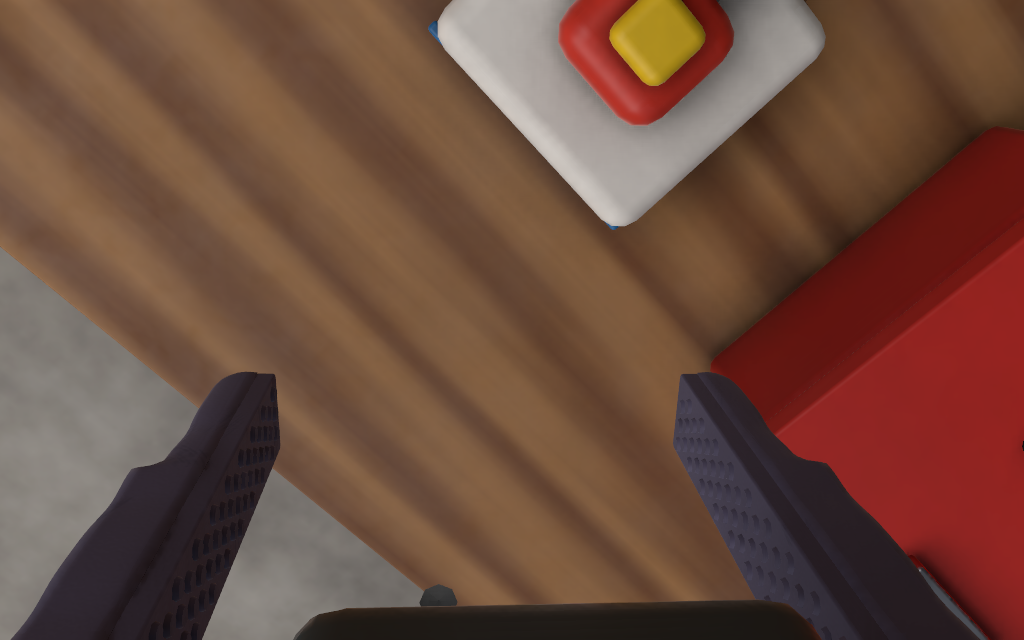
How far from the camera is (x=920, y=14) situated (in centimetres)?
41.4

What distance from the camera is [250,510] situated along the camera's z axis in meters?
0.141

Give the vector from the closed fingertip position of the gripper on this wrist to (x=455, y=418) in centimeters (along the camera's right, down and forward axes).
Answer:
(-2.6, 3.9, 30.7)

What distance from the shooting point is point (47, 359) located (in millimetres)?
1327

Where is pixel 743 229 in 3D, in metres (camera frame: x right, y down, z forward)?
(0.126, -0.049, 0.447)

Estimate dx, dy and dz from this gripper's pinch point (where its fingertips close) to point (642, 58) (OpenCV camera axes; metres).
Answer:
(0.057, -0.119, 0.147)

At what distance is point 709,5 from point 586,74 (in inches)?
2.15

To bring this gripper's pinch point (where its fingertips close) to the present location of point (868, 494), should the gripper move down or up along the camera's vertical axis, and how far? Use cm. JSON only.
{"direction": "down", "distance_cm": 6.5}

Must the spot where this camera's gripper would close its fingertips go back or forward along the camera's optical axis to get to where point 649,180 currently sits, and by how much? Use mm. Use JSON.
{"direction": "forward", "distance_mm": 206}

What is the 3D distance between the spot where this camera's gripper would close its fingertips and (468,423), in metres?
0.312

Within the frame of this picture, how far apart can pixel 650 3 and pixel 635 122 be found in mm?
50

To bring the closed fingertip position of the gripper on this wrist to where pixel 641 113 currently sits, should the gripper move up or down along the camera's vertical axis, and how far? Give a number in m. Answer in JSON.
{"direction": "up", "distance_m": 0.104}

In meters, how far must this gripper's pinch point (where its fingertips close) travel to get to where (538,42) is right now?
0.230

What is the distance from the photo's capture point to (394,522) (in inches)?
19.53

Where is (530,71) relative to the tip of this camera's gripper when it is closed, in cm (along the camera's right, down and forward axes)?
(1.4, -12.6, 18.7)

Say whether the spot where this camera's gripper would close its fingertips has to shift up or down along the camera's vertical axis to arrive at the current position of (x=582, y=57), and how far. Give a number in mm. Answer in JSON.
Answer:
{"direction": "up", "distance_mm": 124}

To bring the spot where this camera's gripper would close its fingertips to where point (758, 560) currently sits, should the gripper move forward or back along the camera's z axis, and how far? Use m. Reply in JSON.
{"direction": "back", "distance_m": 0.043}

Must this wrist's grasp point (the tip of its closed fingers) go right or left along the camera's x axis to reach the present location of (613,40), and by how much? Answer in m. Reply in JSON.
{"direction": "right", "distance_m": 0.045}

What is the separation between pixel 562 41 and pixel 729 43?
6.8cm

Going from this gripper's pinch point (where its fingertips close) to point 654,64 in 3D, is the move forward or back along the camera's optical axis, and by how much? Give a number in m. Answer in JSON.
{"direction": "forward", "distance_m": 0.147}
